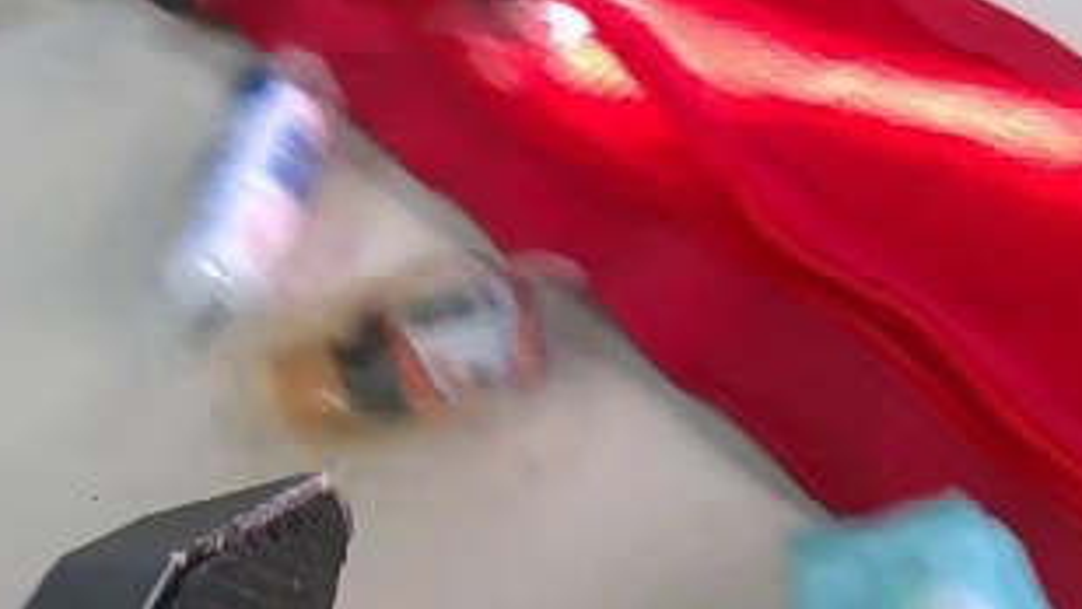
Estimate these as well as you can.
[request] How long is the bottle near (442, 337) physically?
Options: 0.045 meters | 0.070 meters
[reply] 0.070 meters
